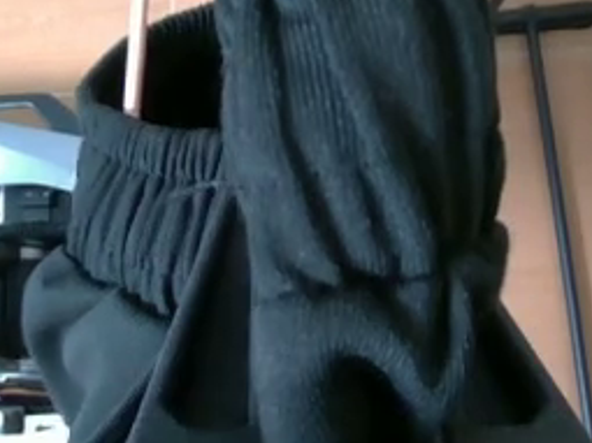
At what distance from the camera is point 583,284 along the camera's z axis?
122.1cm

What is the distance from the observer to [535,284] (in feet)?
3.975

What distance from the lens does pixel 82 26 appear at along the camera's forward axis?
1.243 m

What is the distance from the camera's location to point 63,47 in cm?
123.6

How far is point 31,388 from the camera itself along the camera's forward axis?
0.981 metres

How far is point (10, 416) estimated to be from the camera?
952mm

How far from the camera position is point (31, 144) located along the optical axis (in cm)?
100.6
